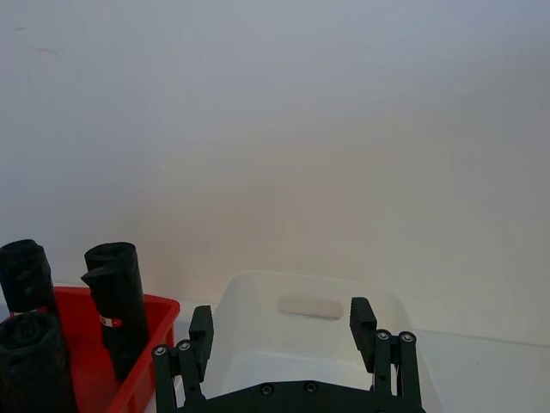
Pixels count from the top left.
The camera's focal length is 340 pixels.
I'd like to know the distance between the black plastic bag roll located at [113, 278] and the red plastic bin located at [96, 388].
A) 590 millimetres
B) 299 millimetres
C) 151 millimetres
C
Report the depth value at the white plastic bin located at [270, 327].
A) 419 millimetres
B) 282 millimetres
A
